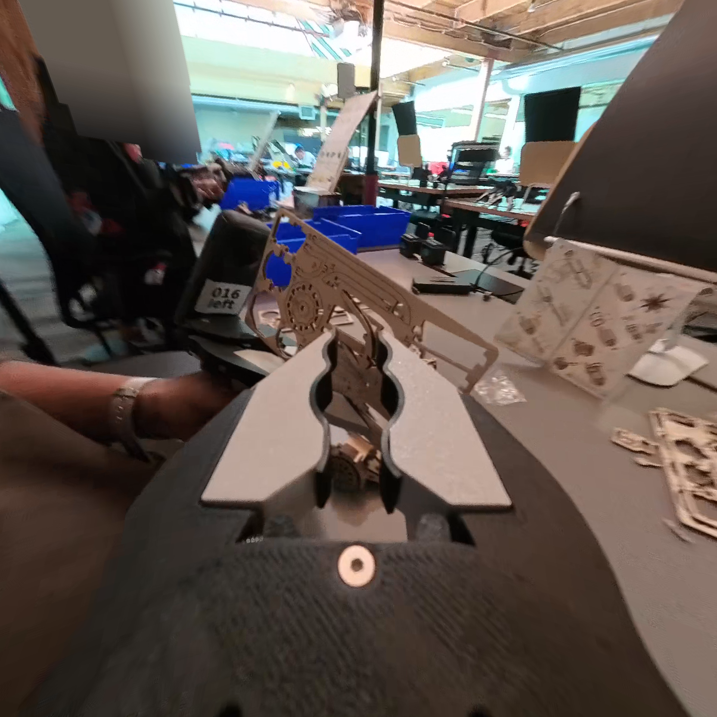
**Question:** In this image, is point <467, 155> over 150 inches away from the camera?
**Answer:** no

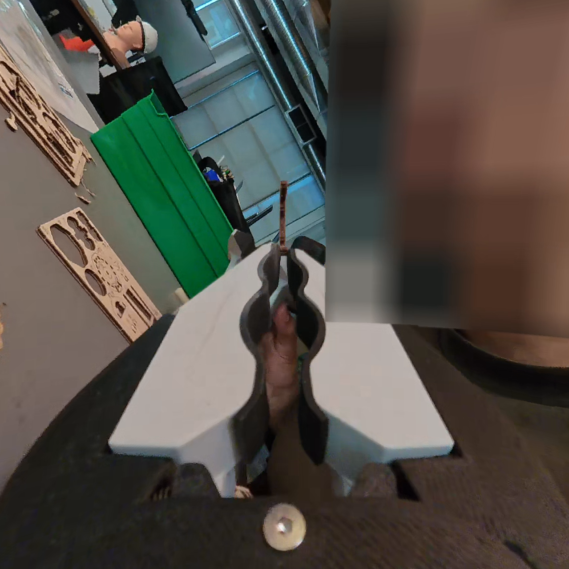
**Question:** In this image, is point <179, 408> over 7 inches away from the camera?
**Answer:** no

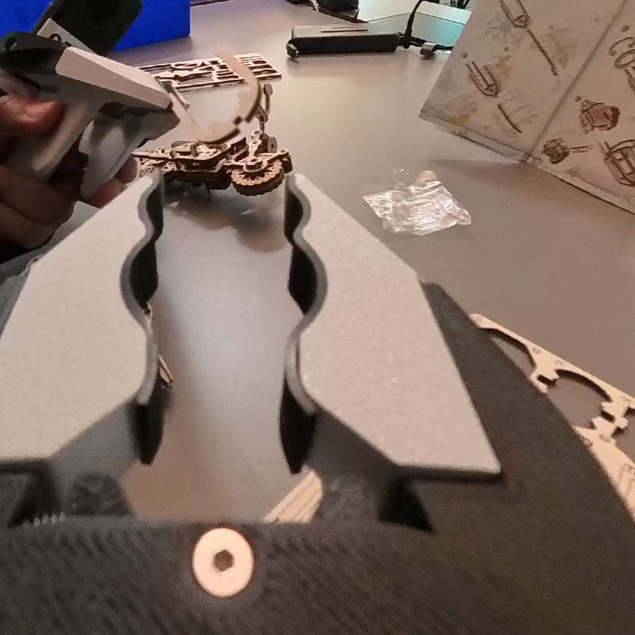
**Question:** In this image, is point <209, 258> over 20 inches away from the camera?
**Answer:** no

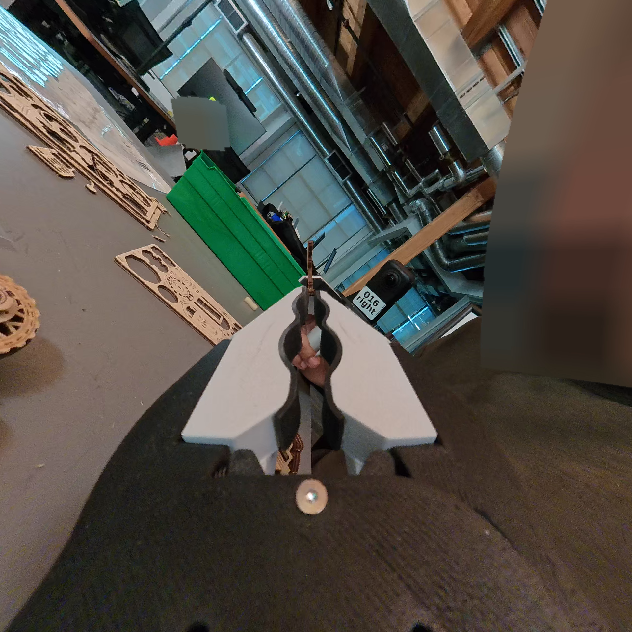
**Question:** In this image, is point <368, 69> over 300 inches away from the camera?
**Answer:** no

